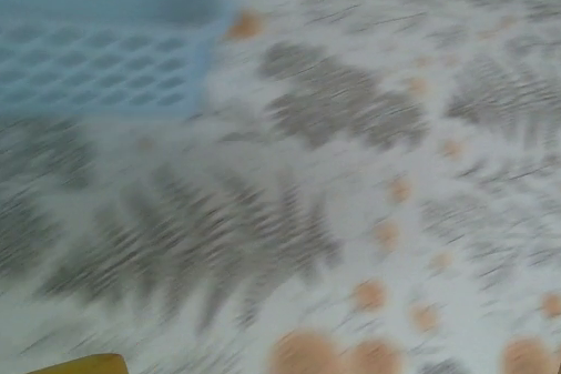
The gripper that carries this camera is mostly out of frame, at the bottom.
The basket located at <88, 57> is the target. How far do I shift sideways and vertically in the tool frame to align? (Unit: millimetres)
122 mm left, 49 mm up

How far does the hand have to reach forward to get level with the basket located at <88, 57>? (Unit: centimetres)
approx. 14.9 cm

